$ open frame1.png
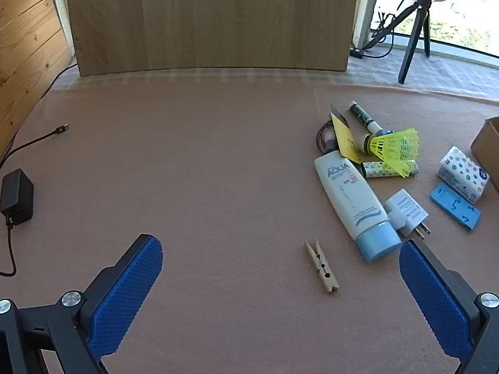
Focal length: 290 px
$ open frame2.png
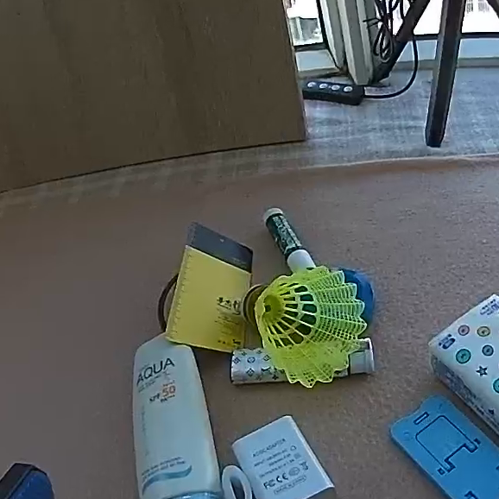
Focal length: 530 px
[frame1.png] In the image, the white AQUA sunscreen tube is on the right.
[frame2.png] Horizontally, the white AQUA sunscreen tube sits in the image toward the left.
